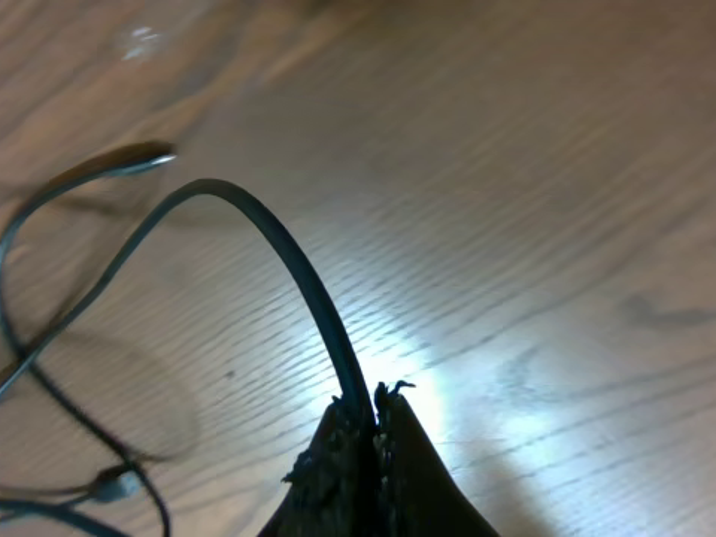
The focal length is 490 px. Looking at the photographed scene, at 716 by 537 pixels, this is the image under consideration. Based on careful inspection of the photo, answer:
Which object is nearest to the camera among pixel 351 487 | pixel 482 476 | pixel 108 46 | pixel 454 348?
pixel 351 487

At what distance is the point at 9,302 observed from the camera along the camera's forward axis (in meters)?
0.248

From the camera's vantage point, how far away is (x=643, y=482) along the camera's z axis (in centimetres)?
28.0

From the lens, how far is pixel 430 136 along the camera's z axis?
0.222 m

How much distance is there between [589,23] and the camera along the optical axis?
20.7cm

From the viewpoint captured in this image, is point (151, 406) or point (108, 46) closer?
point (108, 46)

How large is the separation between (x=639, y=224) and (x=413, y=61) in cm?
13.3

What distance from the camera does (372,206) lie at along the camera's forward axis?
23.2 cm

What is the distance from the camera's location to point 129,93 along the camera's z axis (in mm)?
217

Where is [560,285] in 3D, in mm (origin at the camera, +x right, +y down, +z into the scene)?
(102, 9, 244)

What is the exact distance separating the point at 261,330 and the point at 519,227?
0.140 metres

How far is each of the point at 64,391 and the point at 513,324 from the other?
0.245m

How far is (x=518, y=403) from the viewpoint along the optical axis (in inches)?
10.42

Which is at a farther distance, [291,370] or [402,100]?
[291,370]

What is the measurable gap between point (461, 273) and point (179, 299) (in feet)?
0.471

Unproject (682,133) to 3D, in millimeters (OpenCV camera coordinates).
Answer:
(149, -62, 221)

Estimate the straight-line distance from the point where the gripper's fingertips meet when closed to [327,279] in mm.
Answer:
152

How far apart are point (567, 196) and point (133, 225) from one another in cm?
21.0

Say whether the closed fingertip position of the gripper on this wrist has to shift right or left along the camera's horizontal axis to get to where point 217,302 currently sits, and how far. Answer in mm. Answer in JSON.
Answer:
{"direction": "left", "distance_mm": 71}

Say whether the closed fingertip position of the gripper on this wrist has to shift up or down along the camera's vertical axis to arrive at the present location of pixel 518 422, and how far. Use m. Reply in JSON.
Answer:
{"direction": "down", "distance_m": 0.051}

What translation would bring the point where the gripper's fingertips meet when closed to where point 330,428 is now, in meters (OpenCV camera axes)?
(-0.004, -0.007, -0.014)

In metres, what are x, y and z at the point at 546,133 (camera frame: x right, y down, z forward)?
(0.087, -0.062, 0.221)

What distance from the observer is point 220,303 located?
24.8 cm

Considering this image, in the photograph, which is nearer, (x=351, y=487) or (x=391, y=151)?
(x=351, y=487)

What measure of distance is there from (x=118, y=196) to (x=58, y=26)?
0.077m

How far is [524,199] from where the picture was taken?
0.231m

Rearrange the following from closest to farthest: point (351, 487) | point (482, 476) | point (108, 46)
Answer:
point (351, 487) < point (108, 46) < point (482, 476)
